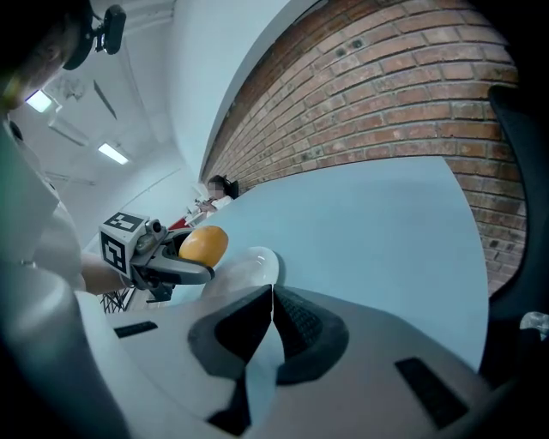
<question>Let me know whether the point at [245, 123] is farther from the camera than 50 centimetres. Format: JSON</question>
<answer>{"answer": true}</answer>
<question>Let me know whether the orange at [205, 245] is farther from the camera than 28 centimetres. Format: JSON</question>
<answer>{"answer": false}</answer>
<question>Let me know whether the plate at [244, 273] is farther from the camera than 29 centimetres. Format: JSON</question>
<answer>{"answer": false}</answer>
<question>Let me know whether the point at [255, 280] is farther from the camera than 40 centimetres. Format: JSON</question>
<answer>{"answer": false}</answer>
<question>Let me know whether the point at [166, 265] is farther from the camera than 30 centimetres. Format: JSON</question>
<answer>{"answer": false}</answer>
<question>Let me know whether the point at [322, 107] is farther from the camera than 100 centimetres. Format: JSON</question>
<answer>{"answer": false}</answer>
